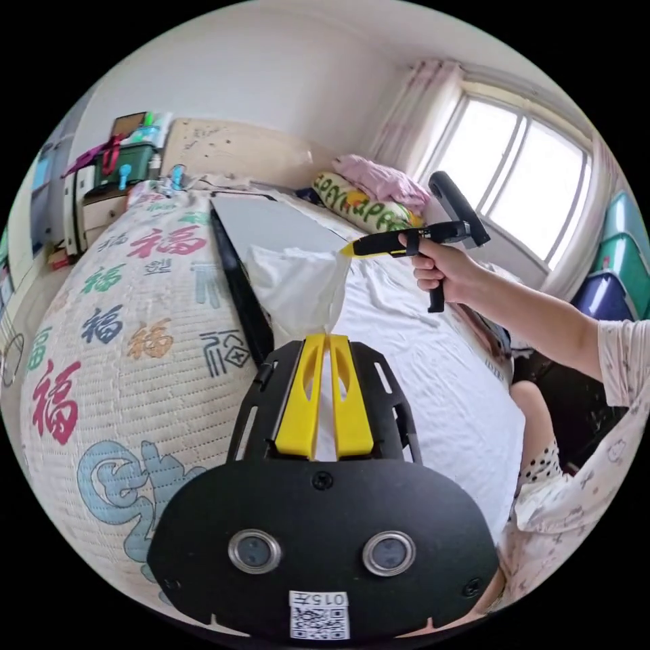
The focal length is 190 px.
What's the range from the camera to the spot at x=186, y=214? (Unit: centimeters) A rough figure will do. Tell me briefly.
I'd estimate 59 centimeters.
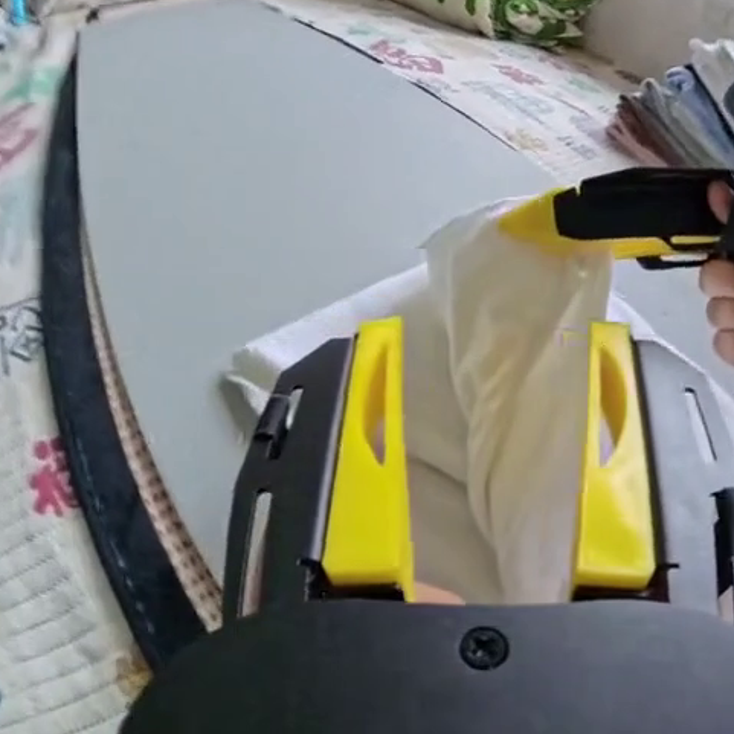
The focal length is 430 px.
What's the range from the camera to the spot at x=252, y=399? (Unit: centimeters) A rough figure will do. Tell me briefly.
I'd estimate 29 centimeters.
